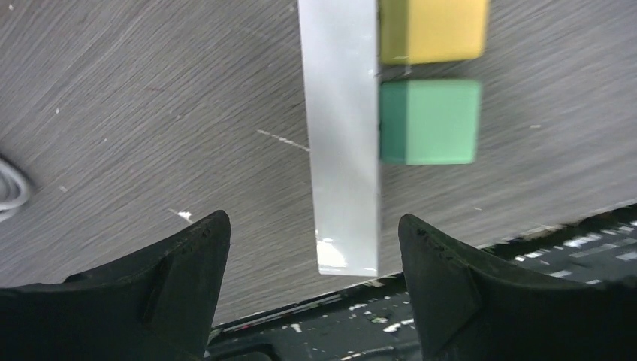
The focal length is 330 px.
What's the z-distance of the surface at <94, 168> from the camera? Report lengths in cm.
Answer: 25.8 cm
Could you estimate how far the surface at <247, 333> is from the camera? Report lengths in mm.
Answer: 278 mm
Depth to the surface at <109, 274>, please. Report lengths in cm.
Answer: 7.7 cm
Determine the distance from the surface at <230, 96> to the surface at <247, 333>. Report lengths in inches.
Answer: 7.8 in
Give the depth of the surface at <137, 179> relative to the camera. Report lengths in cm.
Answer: 25.0 cm
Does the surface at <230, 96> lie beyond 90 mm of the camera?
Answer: Yes
